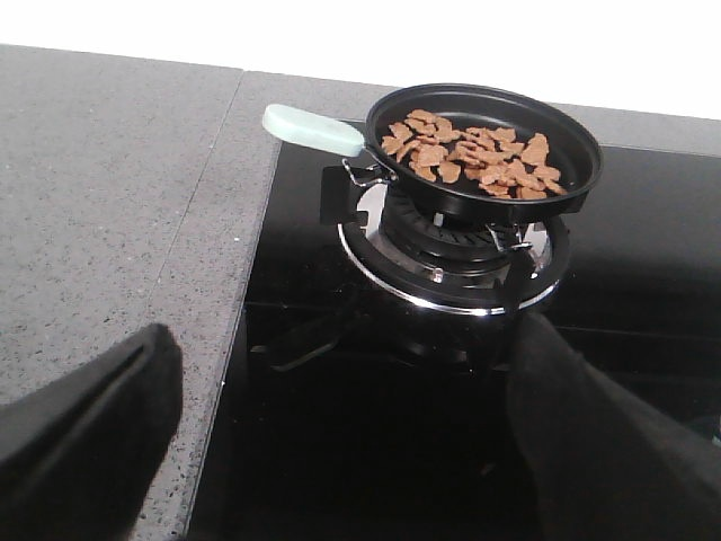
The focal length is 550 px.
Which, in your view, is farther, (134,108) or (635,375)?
(134,108)

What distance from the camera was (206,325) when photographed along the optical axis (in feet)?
1.146

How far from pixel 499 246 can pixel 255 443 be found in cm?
18.3

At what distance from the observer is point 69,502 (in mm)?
71

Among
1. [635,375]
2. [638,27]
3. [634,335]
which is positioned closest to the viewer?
[635,375]

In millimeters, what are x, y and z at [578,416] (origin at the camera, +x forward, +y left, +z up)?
(87, -34, -27)

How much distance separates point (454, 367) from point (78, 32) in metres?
0.554

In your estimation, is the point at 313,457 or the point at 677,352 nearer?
the point at 313,457

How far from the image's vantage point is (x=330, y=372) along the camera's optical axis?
327mm

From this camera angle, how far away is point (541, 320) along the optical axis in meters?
0.105

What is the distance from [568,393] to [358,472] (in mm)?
216

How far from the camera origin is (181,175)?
469mm

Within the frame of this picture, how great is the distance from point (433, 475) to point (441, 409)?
39mm

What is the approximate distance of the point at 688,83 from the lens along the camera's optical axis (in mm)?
643

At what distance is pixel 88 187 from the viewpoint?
0.443 m

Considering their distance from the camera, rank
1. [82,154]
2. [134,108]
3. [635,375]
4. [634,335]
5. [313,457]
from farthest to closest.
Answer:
[134,108], [82,154], [634,335], [635,375], [313,457]

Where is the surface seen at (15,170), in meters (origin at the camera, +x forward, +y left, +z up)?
(0.450, 0.279, 0.060)

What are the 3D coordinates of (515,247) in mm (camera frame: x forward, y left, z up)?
(335, -93, -1)

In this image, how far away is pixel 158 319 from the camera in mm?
348

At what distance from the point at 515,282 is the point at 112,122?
0.398m

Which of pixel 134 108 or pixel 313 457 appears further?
pixel 134 108

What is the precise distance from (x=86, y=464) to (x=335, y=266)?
12.72 inches

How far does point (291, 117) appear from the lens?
31.6cm
